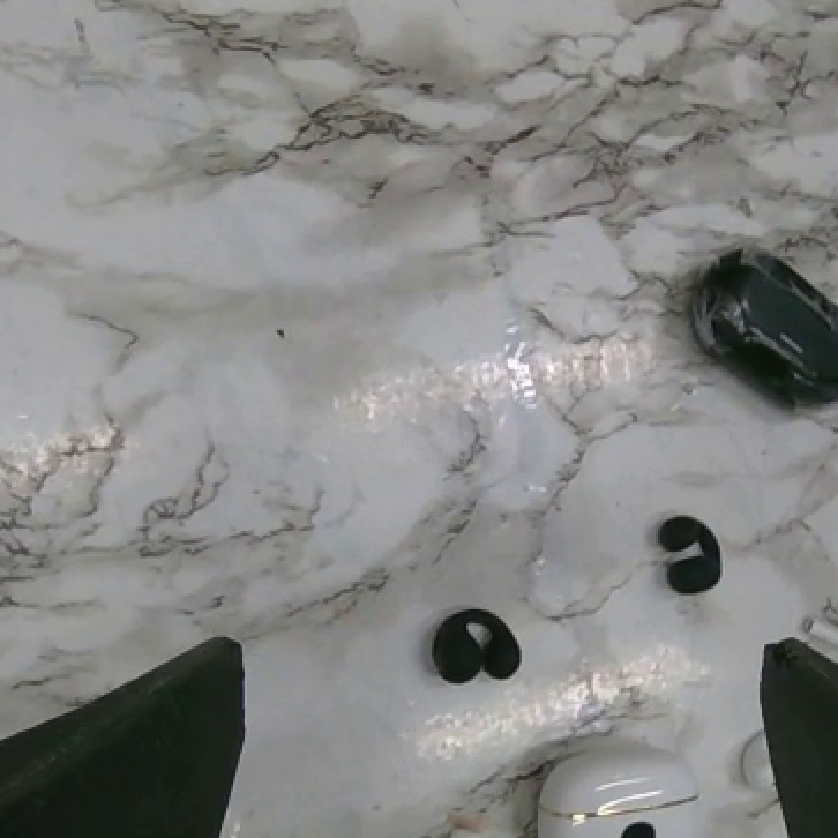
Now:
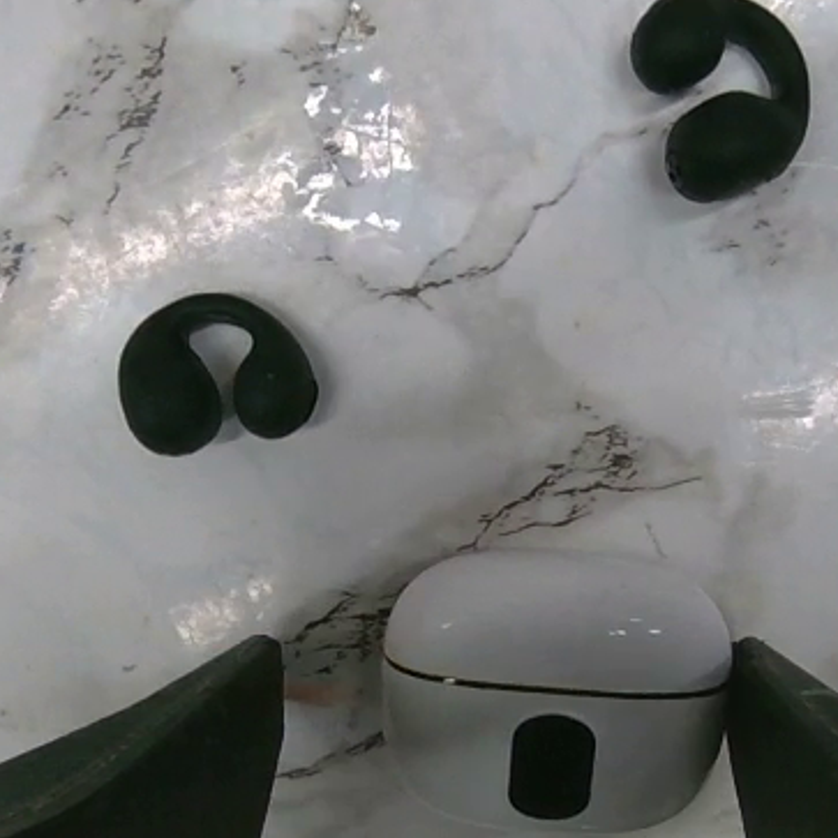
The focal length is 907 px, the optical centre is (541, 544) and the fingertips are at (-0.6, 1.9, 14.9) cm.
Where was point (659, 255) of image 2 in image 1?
[658, 613]
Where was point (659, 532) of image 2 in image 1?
[648, 740]
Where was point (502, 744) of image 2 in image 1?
out of view
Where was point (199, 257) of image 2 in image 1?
[471, 592]
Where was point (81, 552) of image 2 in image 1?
[372, 735]
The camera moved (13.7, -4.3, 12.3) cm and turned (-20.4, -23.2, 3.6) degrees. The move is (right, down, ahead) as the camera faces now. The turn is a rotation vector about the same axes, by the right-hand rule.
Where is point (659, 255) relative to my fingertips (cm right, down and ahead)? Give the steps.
Match in image 1: (658, 613)
Lens distortion: small
Without the rotation = (658, 613) rotated by (20.4, 23.2, -3.6) degrees = (1089, 240)
Disparity in x = 1089 - 659 = 430 px
Pixels from centre = 1089 - 541 = 548 px
Depth = (focal length * move right - pixels from centre * move ahead) / disparity = (907 * 13.7 - 548 * 12.3) / 430 = (12425.9 - 6740.4) / 430 = 5685.5 / 430 = 13.2 cm
Right of the camera = (x - centre x) * depth / focal length = (659 - 541) * 13.2 / 907 = 1.7 cm
Down from the camera = (y - centre y) * depth / focal length = (255 - 544) * 13.2 / 907 = -4.2 cm
From the fingertips = (right, down, depth) - fingertips = (1.7, -4.2, 13.2) - (-0.6, 1.9, 14.9) = (2.3, -6.1, -1.7) cm
Would the fingertips close on that exact spot? no
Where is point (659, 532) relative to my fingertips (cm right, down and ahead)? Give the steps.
Match in image 1: (648, 740)
Lens distortion: small
Without the rotation = (648, 740) rotated by (20.4, 23.2, -3.6) degrees = (1066, 392)
Disparity in x = 1066 - 659 = 407 px
Pixels from centre = 1066 - 541 = 525 px
Depth = (focal length * move right - pixels from centre * move ahead) / disparity = (907 * 13.7 - 525 * 12.3) / 407 = (12425.9 - 6457.5) / 407 = 5968.4 / 407 = 14.7 cm
Right of the camera = (x - centre x) * depth / focal length = (659 - 541) * 14.7 / 907 = 1.9 cm
Down from the camera = (y - centre y) * depth / focal length = (532 - 544) * 14.7 / 907 = -0.2 cm
From the fingertips = (right, down, depth) - fingertips = (1.9, -0.2, 14.7) - (-0.6, 1.9, 14.9) = (2.5, -2.1, -0.2) cm
Would the fingertips close on that exact spot? maybe
